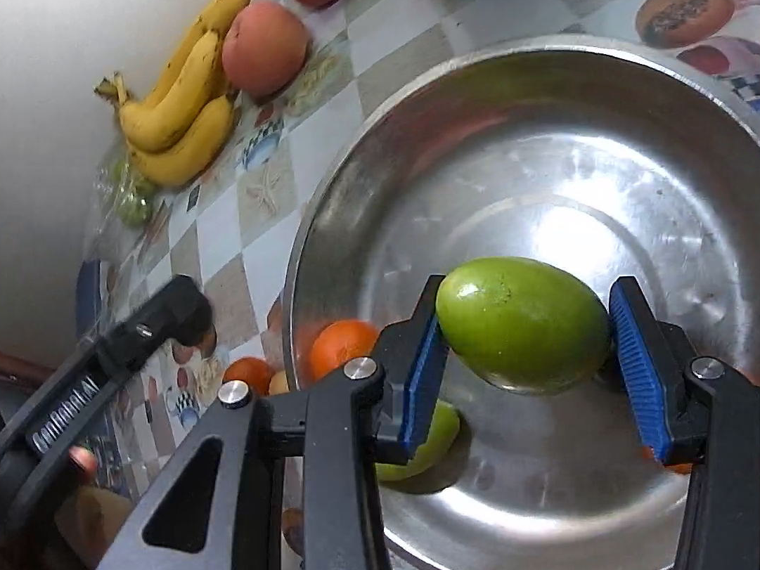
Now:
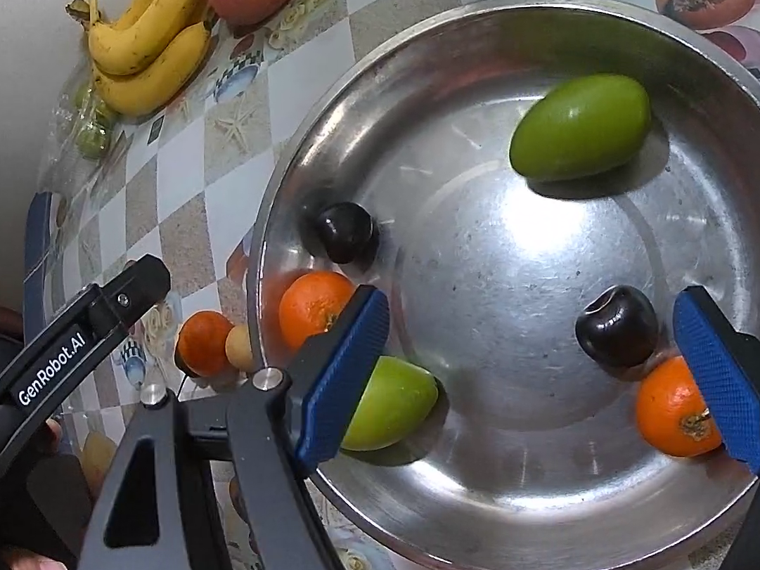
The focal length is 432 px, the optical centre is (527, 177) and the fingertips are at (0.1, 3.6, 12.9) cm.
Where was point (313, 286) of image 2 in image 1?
[340, 334]
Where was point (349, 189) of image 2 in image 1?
[367, 242]
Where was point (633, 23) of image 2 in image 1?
[604, 56]
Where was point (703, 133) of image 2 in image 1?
[688, 153]
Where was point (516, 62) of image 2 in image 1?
[509, 106]
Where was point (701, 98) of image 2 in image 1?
[681, 118]
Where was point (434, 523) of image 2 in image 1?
[462, 546]
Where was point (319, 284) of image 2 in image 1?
[345, 332]
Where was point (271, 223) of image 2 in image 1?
[298, 278]
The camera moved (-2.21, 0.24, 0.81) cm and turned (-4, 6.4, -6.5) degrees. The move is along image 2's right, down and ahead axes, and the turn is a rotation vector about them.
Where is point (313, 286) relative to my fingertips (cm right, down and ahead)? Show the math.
Same point in image 1: (340, 334)
Lens distortion: too large to triangulate
Estimated depth ~ 15.5 cm
Right of the camera ~ -8.6 cm
Down from the camera ~ 4.4 cm
Offset = (right, down, depth) - fingertips = (-8.6, 4.4, 15.5) - (0.1, 3.6, 12.9) = (-8.7, 0.8, 2.6) cm
Between the fingers? no
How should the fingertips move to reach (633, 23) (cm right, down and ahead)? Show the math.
Same point in image 1: (604, 56)
Lens distortion: small
Corrected for the turn = (604, 56) rotated by (4, -6.4, 6.5) degrees = (571, 32)
Shift in x = 571 - 633 = -62 px
Pixels from centre = 571 - 527 = 44 px
Depth = (focal length * move right - pixels from centre * move ahead) / shift = (432 * (-2.21) - 44 * 0.81) / (-62) = (-954.72 - 35.64) / (-62) = -990.36 / (-62) = 16.0 cm
Right of the camera ~ 4.2 cm
Down from the camera ~ -6.1 cm
Offset = (right, down, depth) - fingertips = (4.2, -6.1, 16.0) - (0.1, 3.6, 12.9) = (4.1, -9.7, 3.1) cm
Between the fingers? no
